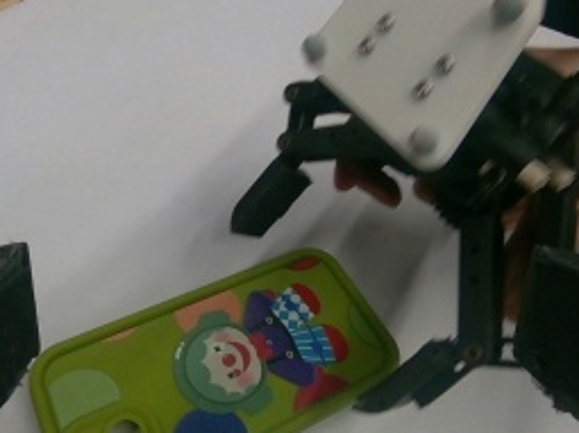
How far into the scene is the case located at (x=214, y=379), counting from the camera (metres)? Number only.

0.202

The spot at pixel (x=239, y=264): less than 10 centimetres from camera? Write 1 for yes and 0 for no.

0

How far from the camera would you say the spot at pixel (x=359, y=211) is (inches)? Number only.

11.6

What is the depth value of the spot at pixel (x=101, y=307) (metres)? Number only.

0.222

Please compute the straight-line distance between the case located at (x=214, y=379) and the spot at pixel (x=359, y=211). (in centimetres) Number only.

13.7

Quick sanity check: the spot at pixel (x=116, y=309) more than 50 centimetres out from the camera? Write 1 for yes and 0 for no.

0

